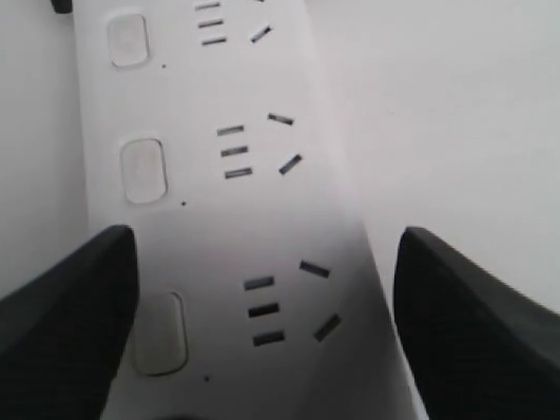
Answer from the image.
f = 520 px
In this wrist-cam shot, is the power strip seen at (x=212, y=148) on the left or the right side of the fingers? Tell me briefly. Relative to my fingers, the power strip seen at (x=212, y=148) is on my left.
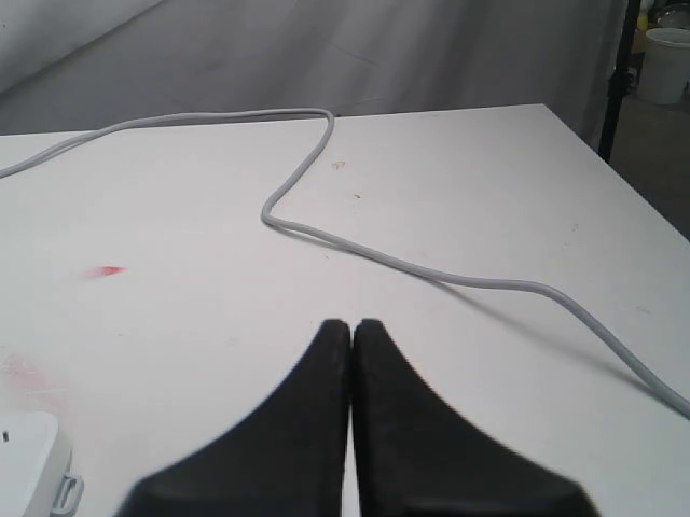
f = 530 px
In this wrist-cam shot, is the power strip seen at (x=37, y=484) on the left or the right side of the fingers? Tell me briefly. Relative to my fingers, the power strip seen at (x=37, y=484) is on my left.
